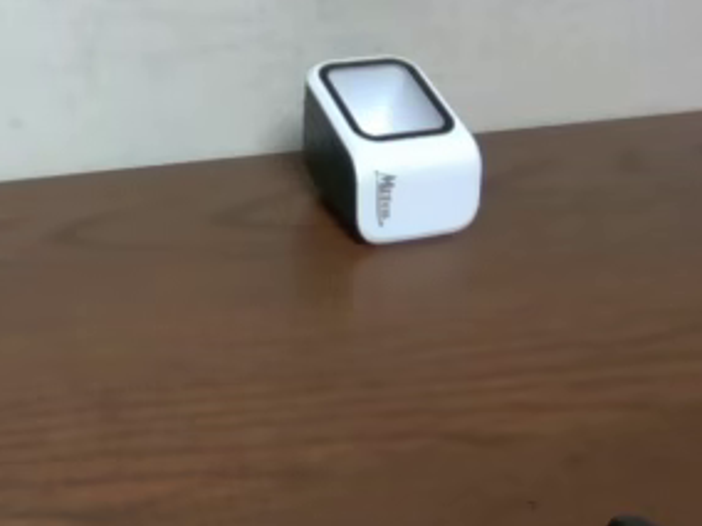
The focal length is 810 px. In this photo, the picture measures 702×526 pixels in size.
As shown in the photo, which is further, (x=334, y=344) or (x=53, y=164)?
(x=53, y=164)

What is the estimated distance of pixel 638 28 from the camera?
2.421 feet

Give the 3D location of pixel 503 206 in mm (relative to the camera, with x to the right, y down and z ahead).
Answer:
(103, -40, 596)

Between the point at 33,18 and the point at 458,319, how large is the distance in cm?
34.1

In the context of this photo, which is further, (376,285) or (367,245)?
(367,245)

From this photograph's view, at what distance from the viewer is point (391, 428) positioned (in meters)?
0.38

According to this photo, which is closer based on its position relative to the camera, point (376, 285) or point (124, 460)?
point (124, 460)

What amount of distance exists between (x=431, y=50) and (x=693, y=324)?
30.0 cm

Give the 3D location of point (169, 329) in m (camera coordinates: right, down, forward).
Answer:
(-0.098, 0.036, 0.424)

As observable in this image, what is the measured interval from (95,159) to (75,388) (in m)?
0.26

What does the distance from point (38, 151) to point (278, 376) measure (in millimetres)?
287

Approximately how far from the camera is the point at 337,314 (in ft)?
1.49

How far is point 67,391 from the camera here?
0.37 metres

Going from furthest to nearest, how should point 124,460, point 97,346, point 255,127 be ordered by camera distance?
1. point 255,127
2. point 97,346
3. point 124,460

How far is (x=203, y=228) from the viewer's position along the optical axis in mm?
526

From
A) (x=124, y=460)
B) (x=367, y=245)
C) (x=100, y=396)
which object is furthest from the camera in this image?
(x=367, y=245)

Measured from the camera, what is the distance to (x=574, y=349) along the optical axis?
44.9 cm

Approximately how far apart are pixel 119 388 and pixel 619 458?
0.23 meters

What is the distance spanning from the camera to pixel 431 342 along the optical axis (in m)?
0.44

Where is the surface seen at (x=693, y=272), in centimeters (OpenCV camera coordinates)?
(20.5, 0.6, 53.6)

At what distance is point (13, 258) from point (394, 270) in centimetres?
23.5

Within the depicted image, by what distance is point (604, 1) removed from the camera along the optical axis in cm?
71.0

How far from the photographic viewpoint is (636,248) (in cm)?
55.6
